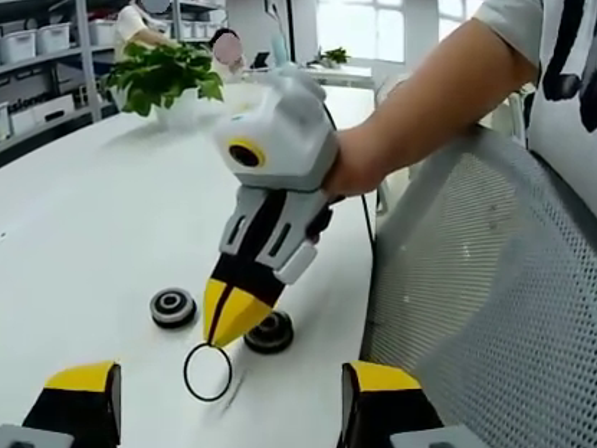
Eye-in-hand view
Depth to the spot at (164, 270), please. Give it in centimetres. A rough figure will do.
approximately 32 centimetres
How far does the spot at (489, 225) lie from the point of view of this shot? Give it in centimetres. A rough figure will do.
approximately 23 centimetres
What distance is the spot at (274, 169) from the camera at? Give it in centimetres. A rough figure will do.
approximately 20 centimetres
Next: the spot at (52, 133) or the spot at (262, 143), which is closer to the camera?
the spot at (262, 143)
Estimate the camera's range to the spot at (301, 85). Give it in centimetres. A rough figure will do.
approximately 18 centimetres
Camera distance of the spot at (450, 208)? Give it in centimetres. A rough figure will do.
approximately 30 centimetres
